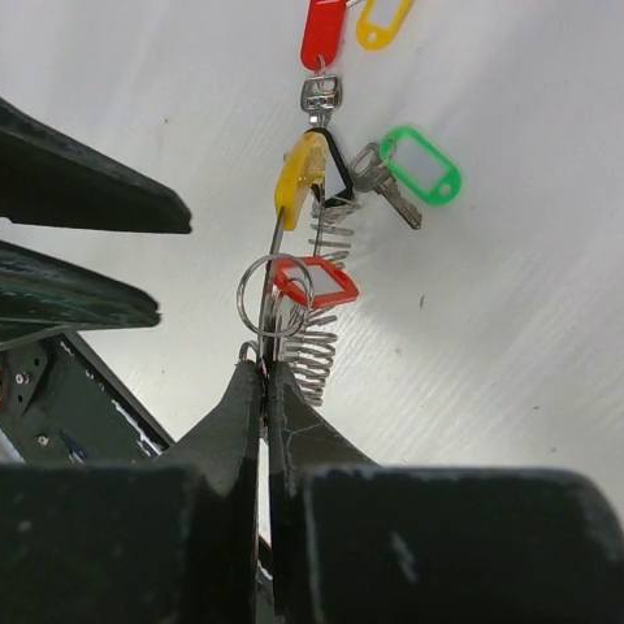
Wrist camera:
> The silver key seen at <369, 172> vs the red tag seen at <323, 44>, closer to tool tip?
The silver key.
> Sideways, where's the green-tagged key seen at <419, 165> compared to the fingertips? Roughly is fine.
Right: 3 inches.
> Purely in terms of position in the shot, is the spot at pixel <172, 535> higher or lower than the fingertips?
Lower.
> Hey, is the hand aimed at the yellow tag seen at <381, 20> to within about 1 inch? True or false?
False.
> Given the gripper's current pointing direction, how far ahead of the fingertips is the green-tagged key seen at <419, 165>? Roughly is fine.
Around 6 inches.
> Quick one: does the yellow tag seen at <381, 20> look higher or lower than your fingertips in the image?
Higher.
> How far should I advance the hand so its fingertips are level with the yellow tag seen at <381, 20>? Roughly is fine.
Around 8 inches.
